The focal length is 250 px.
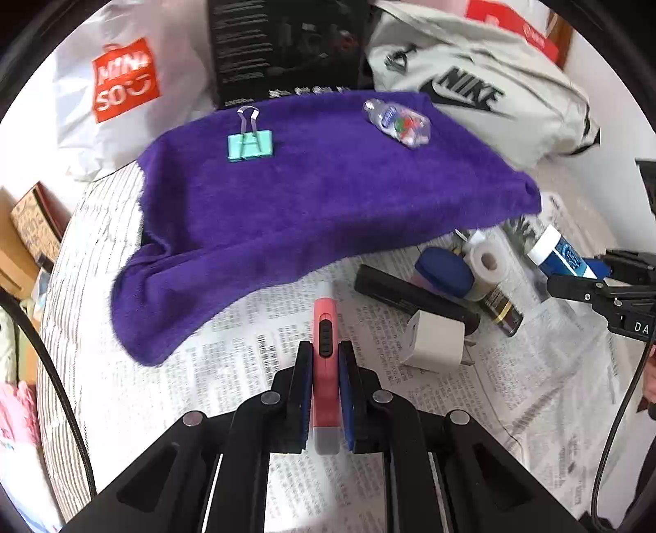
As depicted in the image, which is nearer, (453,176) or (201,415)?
(201,415)

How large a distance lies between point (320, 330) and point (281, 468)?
79mm

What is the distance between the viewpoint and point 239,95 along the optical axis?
0.27 m

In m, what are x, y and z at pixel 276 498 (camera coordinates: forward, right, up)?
(0.094, -0.025, -0.112)

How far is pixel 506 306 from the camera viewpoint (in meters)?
0.14

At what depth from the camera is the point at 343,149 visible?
22.6 cm

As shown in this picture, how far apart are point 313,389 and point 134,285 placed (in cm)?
10.9

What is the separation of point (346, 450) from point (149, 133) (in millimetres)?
371

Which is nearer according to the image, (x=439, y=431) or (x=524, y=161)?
(x=439, y=431)

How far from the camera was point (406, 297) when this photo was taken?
13.7 centimetres

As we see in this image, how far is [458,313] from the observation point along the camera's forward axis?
0.13m

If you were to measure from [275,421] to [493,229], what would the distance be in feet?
0.75

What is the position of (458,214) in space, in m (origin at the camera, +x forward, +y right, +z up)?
(0.166, 0.101, 0.053)

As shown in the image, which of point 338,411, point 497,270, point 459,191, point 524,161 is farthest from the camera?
point 524,161

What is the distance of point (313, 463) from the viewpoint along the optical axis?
0.351 feet

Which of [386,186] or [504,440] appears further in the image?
[386,186]

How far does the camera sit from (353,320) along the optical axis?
0.490ft

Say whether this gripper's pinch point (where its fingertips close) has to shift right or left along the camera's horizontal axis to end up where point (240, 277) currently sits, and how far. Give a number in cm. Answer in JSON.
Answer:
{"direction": "left", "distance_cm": 4.7}

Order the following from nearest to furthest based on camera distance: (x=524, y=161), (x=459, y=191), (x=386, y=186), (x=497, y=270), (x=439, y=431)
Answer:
1. (x=439, y=431)
2. (x=497, y=270)
3. (x=459, y=191)
4. (x=386, y=186)
5. (x=524, y=161)

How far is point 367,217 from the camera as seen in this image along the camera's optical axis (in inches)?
5.51

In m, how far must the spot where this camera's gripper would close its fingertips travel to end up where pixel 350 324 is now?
0.03

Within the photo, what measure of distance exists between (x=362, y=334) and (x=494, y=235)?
0.16m

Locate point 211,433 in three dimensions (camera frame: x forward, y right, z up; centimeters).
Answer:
(6.4, -3.6, -4.7)

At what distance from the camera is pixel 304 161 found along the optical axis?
0.698 ft

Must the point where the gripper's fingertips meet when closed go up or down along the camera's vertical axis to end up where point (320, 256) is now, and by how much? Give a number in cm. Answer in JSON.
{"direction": "up", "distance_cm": 5.2}

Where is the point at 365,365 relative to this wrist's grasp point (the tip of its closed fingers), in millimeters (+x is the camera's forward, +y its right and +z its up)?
(6, 23, -11)
